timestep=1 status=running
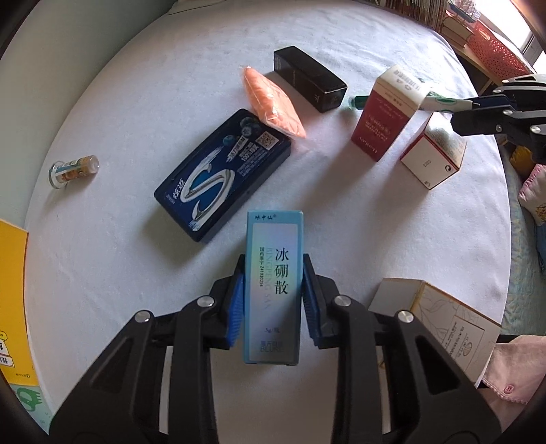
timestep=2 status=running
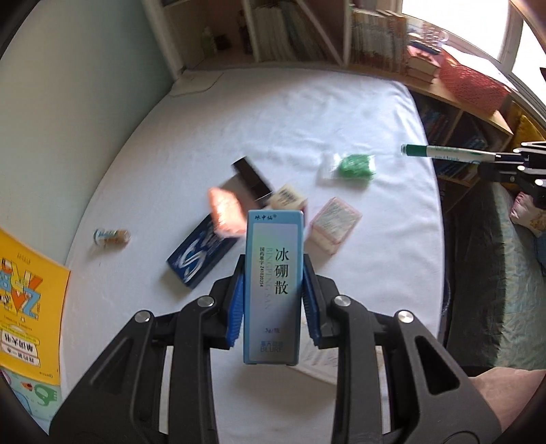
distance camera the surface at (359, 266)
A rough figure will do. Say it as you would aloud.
Twenty-three centimetres.
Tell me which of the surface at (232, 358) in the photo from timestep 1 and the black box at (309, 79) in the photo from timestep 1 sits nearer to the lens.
The surface at (232, 358) in the photo from timestep 1.
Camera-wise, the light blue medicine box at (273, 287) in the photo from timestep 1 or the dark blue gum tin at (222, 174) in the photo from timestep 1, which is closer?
The light blue medicine box.
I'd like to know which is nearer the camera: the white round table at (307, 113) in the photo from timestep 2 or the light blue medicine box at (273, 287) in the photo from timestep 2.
The light blue medicine box.
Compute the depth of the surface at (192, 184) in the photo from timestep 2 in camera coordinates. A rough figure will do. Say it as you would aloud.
Thirty-two centimetres.
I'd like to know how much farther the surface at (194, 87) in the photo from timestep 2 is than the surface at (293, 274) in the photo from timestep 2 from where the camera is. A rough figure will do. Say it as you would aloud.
Thirty-eight centimetres.
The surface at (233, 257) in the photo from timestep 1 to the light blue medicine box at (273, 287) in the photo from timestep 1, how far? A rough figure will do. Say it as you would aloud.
Five centimetres.
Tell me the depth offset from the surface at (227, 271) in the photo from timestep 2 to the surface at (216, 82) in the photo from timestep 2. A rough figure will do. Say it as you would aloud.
Twenty-three centimetres.
